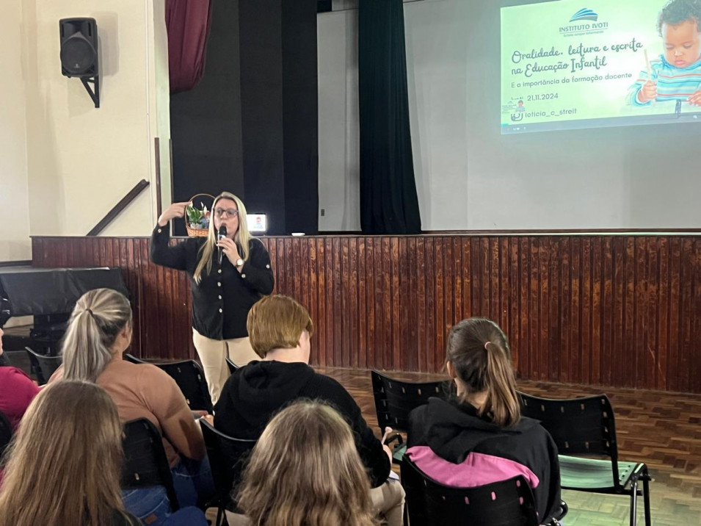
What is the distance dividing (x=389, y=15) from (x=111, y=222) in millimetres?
4310

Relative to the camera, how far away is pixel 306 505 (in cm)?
114

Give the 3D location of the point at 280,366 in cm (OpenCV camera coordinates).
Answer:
(-20, 30, 205)

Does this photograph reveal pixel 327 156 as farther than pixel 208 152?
Yes

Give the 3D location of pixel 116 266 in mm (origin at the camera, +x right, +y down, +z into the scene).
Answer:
(-2246, 32, 6828)

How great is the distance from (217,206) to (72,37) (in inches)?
169

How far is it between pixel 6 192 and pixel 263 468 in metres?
7.23

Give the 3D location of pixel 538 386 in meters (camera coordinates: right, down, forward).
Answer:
(1.38, 0.90, 5.23)

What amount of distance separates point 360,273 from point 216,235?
2.29 m

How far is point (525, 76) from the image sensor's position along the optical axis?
8.05 m

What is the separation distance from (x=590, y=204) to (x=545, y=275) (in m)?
3.25

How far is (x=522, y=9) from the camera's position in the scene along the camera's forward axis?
26.5 ft

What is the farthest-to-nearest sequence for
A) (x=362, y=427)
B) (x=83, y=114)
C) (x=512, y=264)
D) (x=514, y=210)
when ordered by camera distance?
(x=514, y=210)
(x=83, y=114)
(x=512, y=264)
(x=362, y=427)

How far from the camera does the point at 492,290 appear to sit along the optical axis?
17.9 ft

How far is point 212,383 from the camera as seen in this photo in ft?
11.8

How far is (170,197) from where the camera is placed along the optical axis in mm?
7188

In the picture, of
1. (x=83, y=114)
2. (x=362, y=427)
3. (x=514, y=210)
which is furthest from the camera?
(x=514, y=210)

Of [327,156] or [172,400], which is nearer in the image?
[172,400]

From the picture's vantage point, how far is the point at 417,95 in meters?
9.06

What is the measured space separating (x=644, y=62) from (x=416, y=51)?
109 inches

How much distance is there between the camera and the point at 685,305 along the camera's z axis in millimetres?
4930

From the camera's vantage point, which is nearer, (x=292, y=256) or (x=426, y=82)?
(x=292, y=256)

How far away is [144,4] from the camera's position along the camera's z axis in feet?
22.9
